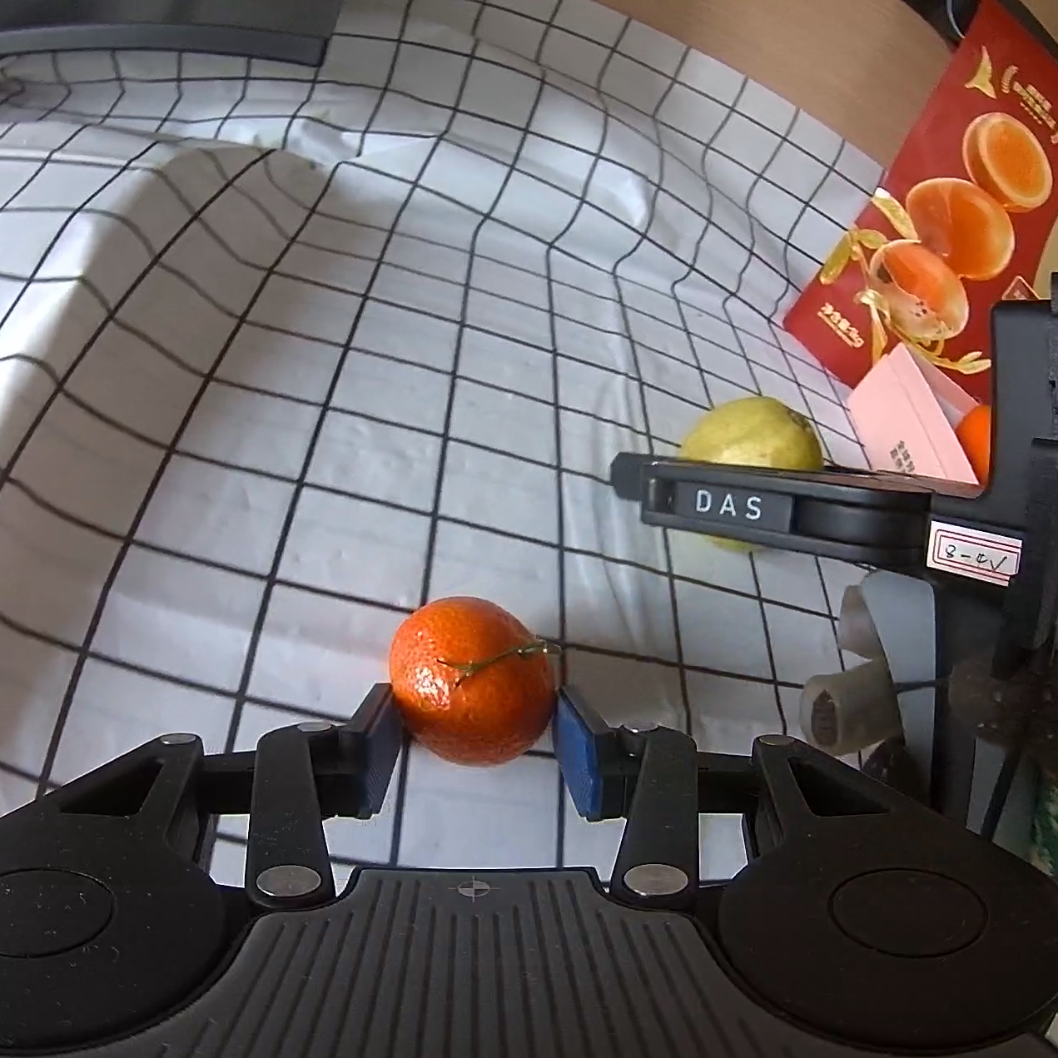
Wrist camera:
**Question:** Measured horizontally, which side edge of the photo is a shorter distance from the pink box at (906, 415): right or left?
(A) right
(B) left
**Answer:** A

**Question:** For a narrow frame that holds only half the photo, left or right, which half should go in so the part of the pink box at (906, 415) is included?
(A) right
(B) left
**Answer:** A

